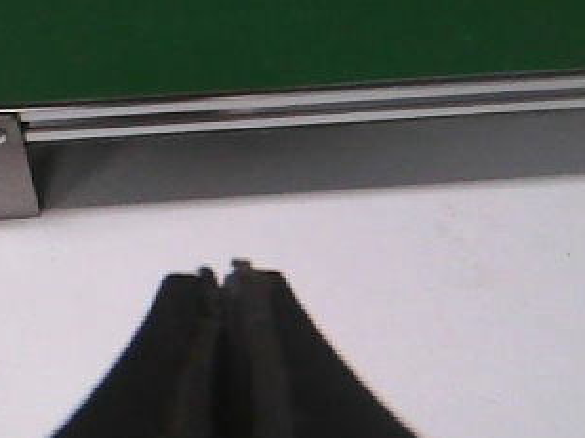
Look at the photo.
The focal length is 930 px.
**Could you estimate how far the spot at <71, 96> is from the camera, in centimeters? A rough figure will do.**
31

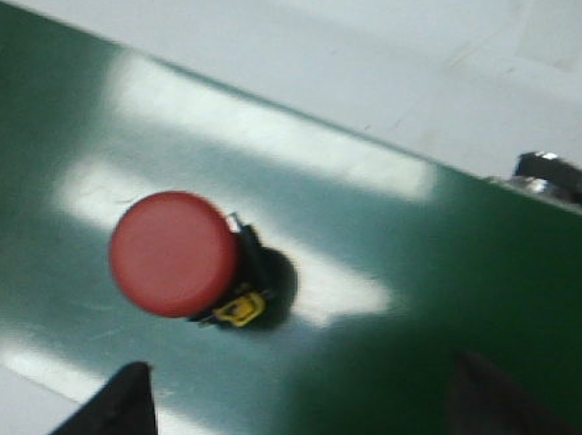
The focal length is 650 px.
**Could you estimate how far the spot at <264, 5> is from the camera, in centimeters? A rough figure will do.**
36

